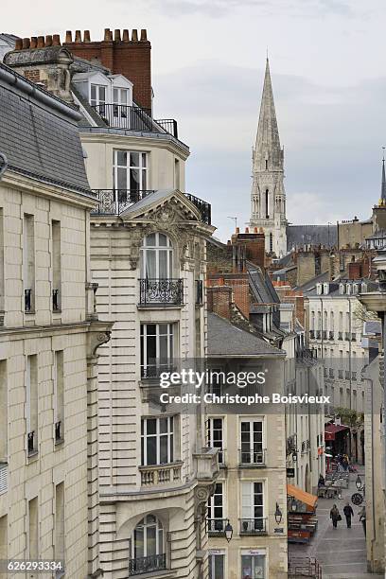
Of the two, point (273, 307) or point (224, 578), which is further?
point (273, 307)

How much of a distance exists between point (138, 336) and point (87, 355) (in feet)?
32.5

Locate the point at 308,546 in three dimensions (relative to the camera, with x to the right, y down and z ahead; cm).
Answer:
(564, 1251, 6606)

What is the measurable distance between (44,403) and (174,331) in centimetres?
1484

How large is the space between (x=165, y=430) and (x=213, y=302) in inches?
719

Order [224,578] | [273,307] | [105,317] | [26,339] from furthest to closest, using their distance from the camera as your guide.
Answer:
[273,307]
[224,578]
[105,317]
[26,339]

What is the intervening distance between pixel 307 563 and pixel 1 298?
40656 mm

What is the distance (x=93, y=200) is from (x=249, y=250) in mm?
44322

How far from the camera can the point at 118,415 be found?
123ft

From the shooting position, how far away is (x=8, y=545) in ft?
71.0

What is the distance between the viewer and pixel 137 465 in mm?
37500

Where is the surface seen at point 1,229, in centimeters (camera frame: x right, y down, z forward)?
(-306, -96, 2169)

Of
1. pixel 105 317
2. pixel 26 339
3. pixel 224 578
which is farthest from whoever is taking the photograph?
pixel 224 578

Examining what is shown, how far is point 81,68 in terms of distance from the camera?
40594 millimetres

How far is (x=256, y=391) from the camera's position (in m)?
54.3

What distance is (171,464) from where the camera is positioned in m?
38.3

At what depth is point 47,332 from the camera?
24469 mm

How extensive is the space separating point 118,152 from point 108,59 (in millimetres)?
6231

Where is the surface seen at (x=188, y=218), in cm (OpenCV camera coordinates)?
(-12, -204, 3881)

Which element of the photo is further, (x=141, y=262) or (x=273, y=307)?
(x=273, y=307)

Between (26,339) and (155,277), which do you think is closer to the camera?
(26,339)

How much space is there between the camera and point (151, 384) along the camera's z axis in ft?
124

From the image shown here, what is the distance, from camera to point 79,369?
27094mm
